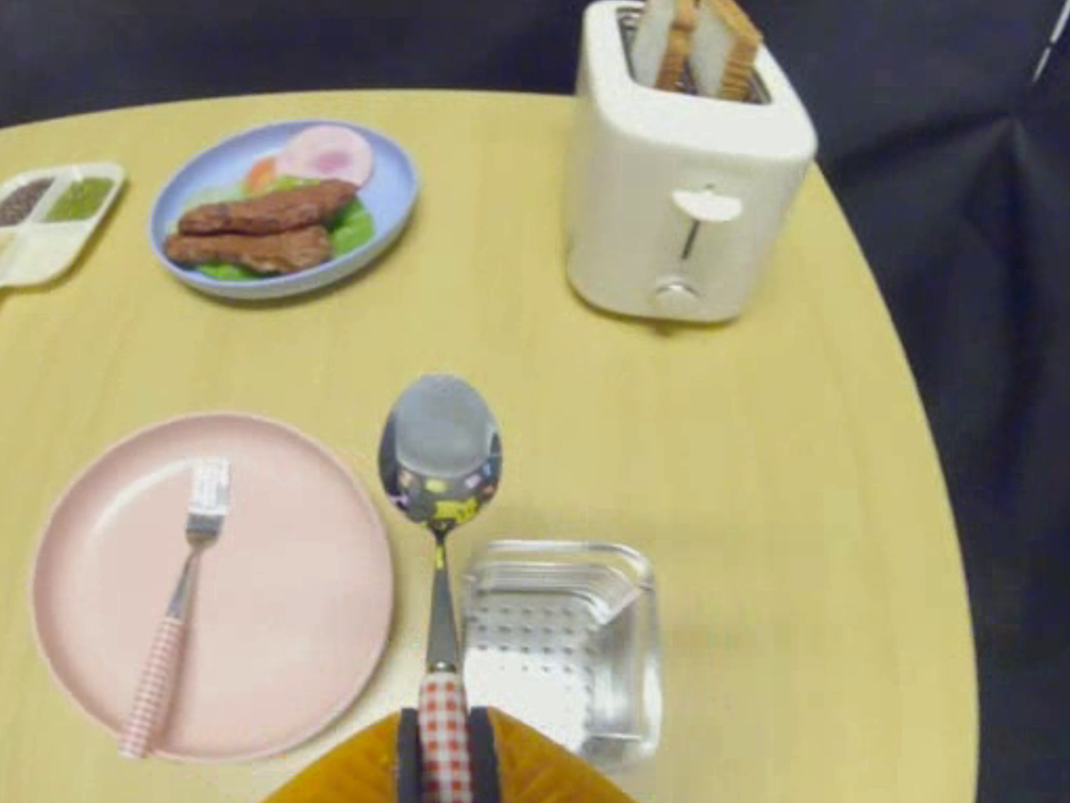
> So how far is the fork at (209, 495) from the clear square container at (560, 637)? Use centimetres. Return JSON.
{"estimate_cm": 20.6}
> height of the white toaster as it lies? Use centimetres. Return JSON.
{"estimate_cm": 16.6}
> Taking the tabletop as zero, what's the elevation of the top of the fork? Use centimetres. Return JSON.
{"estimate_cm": 1.8}
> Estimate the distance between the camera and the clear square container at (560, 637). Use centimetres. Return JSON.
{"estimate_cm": 31.2}
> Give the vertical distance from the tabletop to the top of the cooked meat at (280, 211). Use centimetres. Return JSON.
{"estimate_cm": 4.2}
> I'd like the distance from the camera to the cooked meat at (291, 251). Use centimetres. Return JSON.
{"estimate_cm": 41.7}
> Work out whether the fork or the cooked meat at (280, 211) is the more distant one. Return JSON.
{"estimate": "cooked meat"}
